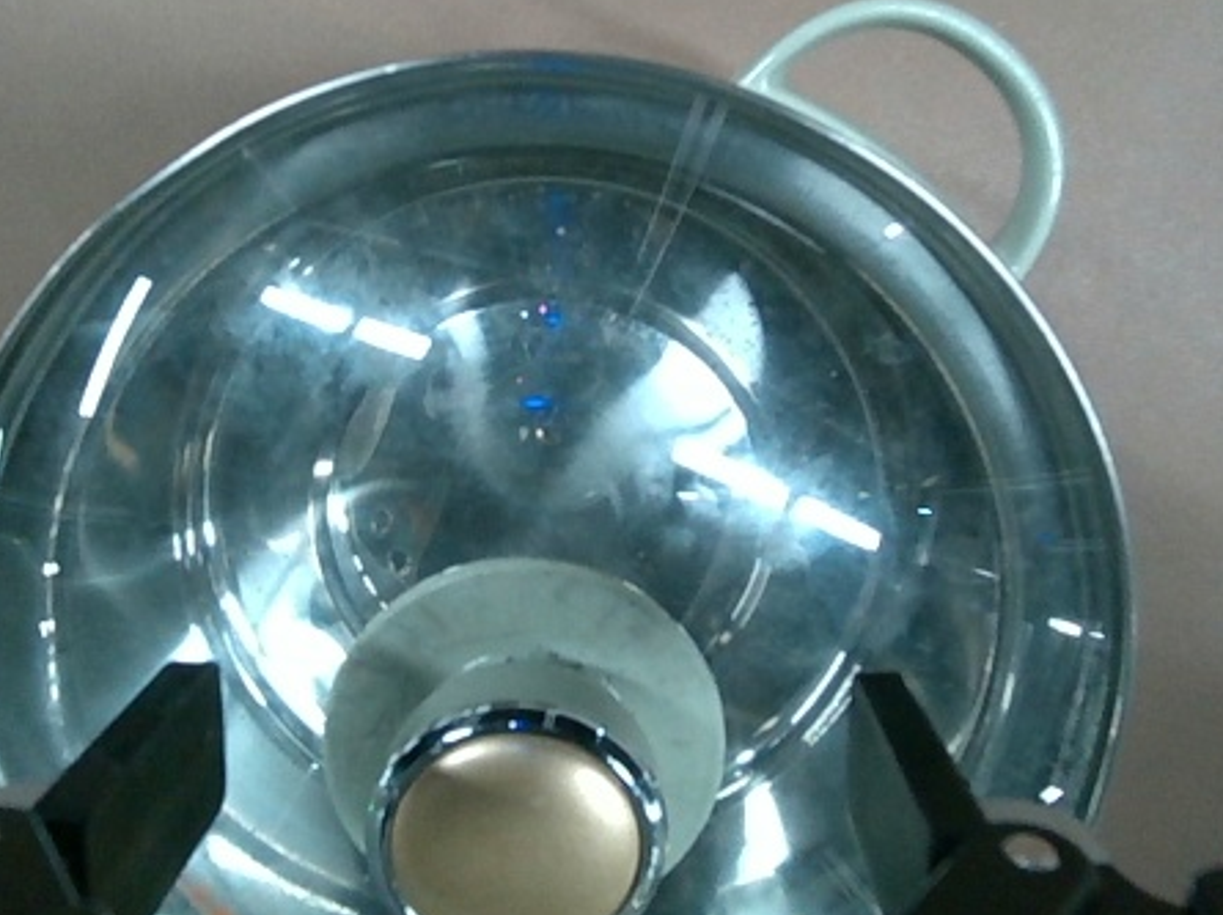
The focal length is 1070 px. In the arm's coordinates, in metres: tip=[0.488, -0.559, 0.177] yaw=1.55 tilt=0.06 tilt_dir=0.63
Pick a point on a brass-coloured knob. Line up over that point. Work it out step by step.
Brass-coloured knob: pixel (520, 847)
Going straight down, the gripper lands at: (538, 727)
Offset right in the picture ≈ -0.003 m
Offset up in the picture ≈ -0.011 m
Picture right, in the arm's axes = (cos(yaw), sin(yaw)) = (cos(1.55), sin(1.55)) = (0.021, 1.000)
Picture up, in the arm's axes = (-sin(yaw), cos(yaw)) = (-1.000, 0.021)
Move = offset right × picture right + offset up × picture up = -0.003 × (0.021, 1.000) + (-0.011) × (-1.000, 0.021) = (0.011, -0.003) m
Target = tip + move = (0.488, -0.559) + (0.011, -0.003) = (0.499, -0.562) m
Length of the move = √(0.011² + (-0.003)²) = 0.011 m
Lined up to begin with (within 0.02 m)? 0.011 < 0.02, so yes
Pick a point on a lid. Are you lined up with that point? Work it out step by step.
Lid: pixel (446, 306)
Going straight down, the gripper lands at: (538, 727)
Offset right in the picture ≈ -0.025 m
Offset up in the picture ≈ 0.053 m
Picture right, in the arm's axes = (cos(yaw), sin(yaw)) = (cos(1.55), sin(1.55)) = (0.021, 1.000)
Picture up, in the arm's axes = (-sin(yaw), cos(yaw)) = (-1.000, 0.021)
Move = offset right × picture right + offset up × picture up = -0.025 × (0.021, 1.000) + 0.053 × (-1.000, 0.021) = (-0.054, -0.024) m
Target = tip + move = (0.488, -0.559) + (-0.054, -0.024) = (0.434, -0.583) m
Length of the move = √((-0.054)² + (-0.024)²) = 0.059 m
Lined up (within 0.02 m)? 0.059 ≥ 0.02, so no
